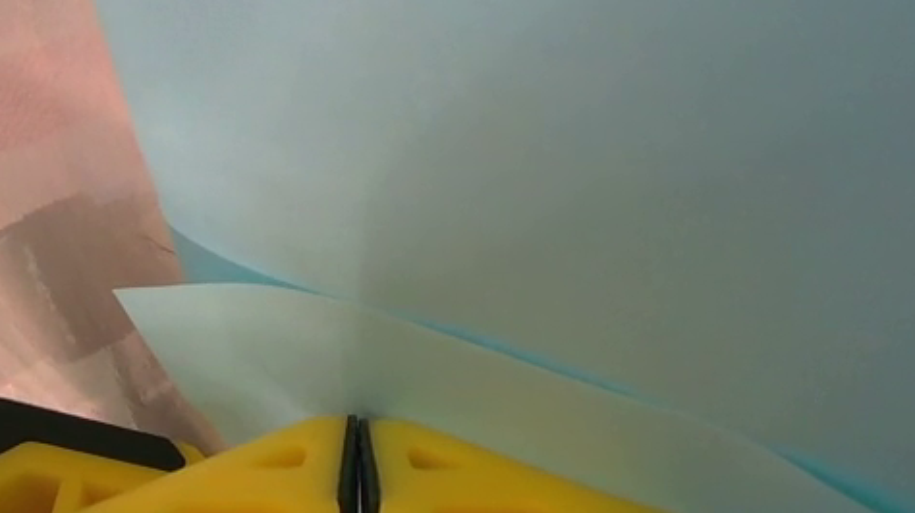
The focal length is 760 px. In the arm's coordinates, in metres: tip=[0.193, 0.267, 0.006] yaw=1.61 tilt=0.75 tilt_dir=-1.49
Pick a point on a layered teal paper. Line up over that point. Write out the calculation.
Layered teal paper: at (541, 29)
Where the gripper would land: (373, 444)
Offset right in the image ≈ 0.017 m
Offset up in the image ≈ 0.057 m
Image right, in the arm's axes = (cos(yaw), sin(yaw)) = (cos(1.61), sin(1.61)) = (-0.039, 0.999)
Image up, in the arm's axes = (-sin(yaw), cos(yaw)) = (-0.999, -0.039)
Move = offset right × image right + offset up × image up = 0.017 × (-0.039, 0.999) + 0.057 × (-0.999, -0.039) = (-0.058, 0.015) m
Goal = tip + move = (0.193, 0.267) + (-0.058, 0.015) = (0.135, 0.282) m
Distance to move = √((-0.058)² + 0.015²) = 0.060 m
Lined up already (within 0.02 m)? 0.060 ≥ 0.02, so no
